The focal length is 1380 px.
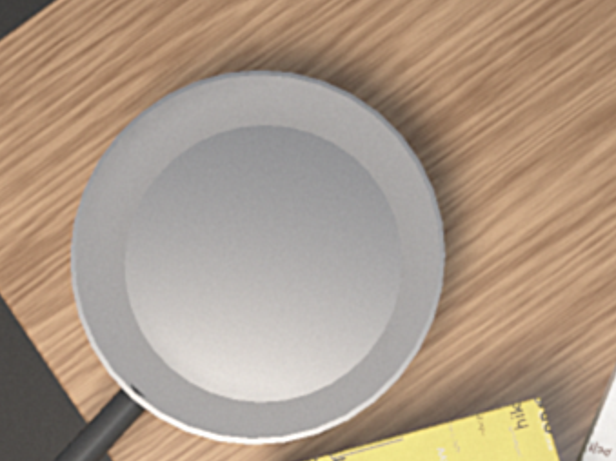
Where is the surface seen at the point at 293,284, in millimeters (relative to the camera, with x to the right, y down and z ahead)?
(-10, 36, 913)

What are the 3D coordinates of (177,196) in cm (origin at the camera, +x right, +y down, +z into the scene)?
(-8.8, -2.3, 92.8)

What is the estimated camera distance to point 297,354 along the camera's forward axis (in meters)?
0.906

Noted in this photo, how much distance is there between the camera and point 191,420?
87.2 cm

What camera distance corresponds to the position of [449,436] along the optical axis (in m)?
0.829

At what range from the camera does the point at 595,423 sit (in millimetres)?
869

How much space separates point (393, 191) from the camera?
90.7cm

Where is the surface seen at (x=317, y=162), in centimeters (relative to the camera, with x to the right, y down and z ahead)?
(0.6, -4.6, 92.4)

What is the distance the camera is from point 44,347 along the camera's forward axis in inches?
36.39

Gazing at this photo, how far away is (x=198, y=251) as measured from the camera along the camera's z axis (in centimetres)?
92.1

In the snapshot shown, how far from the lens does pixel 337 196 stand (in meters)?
0.919

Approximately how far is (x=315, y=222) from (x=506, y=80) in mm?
159

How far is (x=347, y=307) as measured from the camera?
90.8 cm
